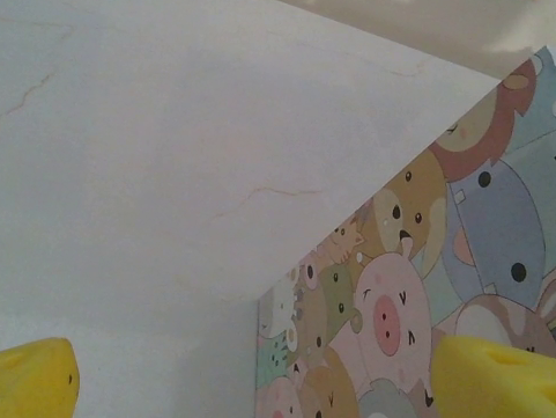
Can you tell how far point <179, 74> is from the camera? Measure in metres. Roughly 0.439 m.
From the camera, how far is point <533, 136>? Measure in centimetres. About 15.6 cm from the camera.
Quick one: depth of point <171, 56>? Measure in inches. 17.6 in, roughly.
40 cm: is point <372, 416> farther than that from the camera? no
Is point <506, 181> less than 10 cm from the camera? no
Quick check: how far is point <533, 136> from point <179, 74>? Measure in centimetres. That's roughly 35.4 cm.
